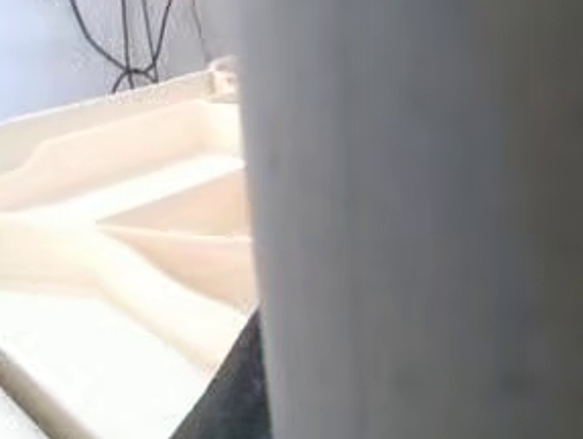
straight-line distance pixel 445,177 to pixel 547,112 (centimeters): 0.7
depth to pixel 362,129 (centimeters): 4.8
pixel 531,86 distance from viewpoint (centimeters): 4.3
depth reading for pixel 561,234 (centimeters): 4.5
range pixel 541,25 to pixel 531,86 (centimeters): 0.3
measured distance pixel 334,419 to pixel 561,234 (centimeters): 2.2
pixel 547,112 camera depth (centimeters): 4.3
